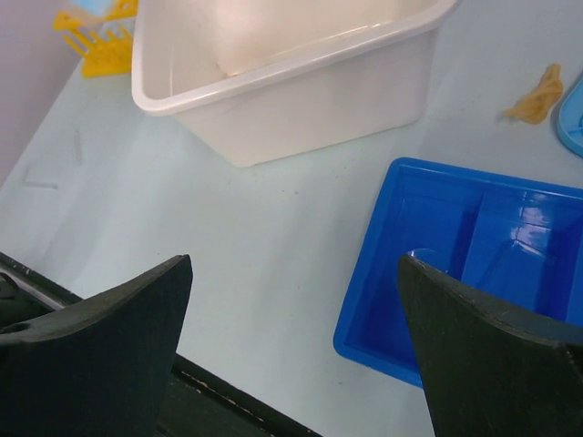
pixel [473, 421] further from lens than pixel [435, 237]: no
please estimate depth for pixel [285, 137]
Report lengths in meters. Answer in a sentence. The depth is 0.441 m.
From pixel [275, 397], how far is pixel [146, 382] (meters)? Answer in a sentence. My estimate is 0.329 m.
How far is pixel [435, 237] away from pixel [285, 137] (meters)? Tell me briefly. Estimated: 0.212 m.
